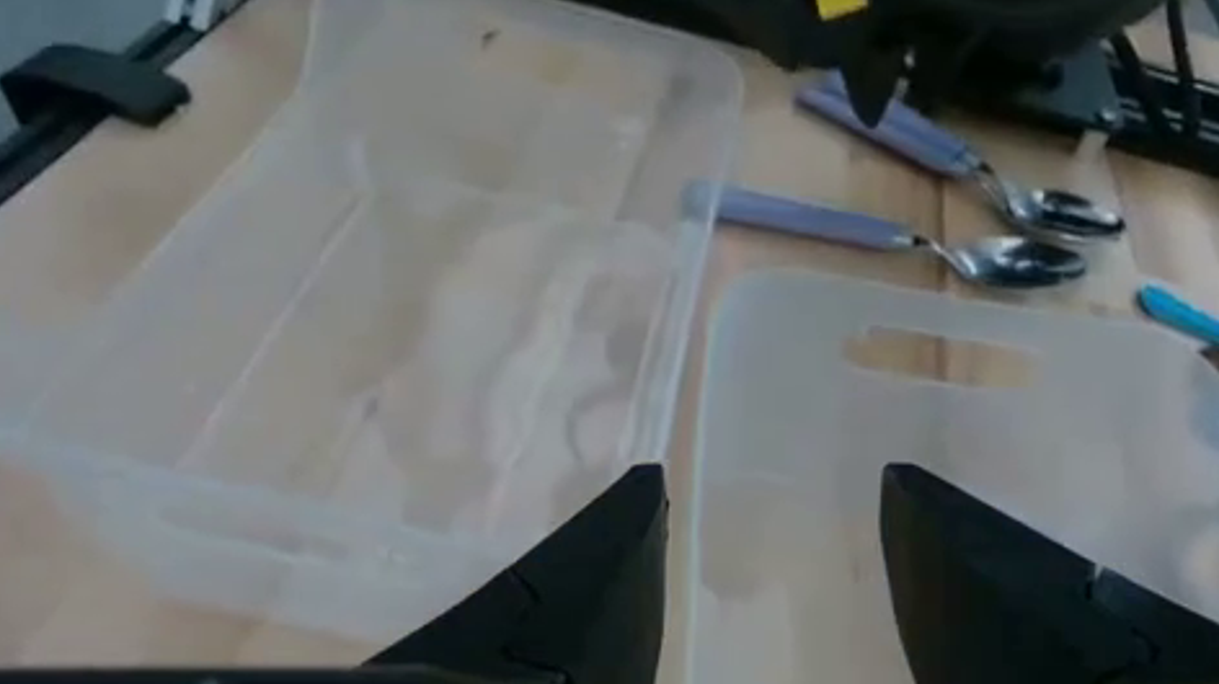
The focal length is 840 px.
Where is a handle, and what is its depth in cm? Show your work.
Pixel: (750, 207)
Edge pixels: (722, 202), (913, 239)
Span in the image = √((913 - 722)² + (239 - 202)²) = 195 px
Actual span ≈ 8.6 cm
Distance = focal length · actual span / span in the image = 840 · 8.6 / 195 = 37.0 cm
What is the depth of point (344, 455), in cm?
25.3
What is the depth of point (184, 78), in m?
0.349
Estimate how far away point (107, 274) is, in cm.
27.7
